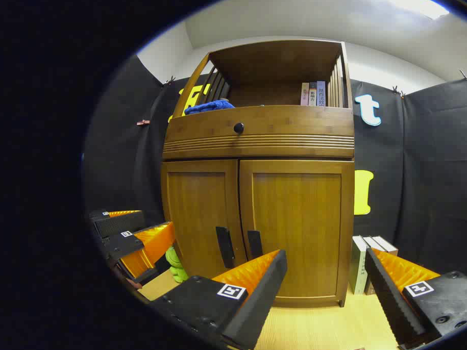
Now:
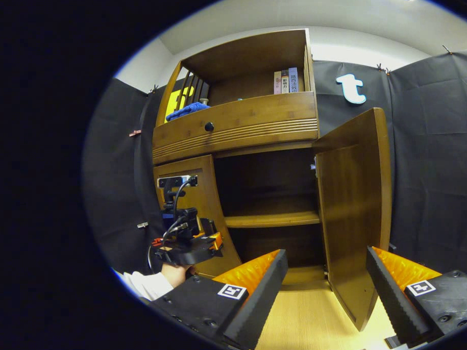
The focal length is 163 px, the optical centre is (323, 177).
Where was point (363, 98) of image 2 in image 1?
[378, 120]
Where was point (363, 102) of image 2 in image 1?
[378, 124]
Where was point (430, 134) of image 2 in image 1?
[439, 160]
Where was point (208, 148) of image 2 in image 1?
[234, 151]
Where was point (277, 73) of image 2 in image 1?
[305, 84]
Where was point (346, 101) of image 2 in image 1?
[363, 122]
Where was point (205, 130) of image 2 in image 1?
[233, 131]
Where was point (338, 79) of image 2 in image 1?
[357, 99]
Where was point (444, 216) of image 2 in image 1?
[446, 239]
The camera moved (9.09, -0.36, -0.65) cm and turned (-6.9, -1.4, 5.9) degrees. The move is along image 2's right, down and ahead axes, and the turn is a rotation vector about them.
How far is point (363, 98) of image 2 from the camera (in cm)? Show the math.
Same point in image 1: (378, 120)
Lens distortion: too large to triangulate
Estimated depth ≈ 103.4 cm
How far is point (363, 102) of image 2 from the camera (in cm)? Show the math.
Same point in image 1: (378, 124)
Lens distortion: too large to triangulate
Estimated depth ≈ 103.5 cm
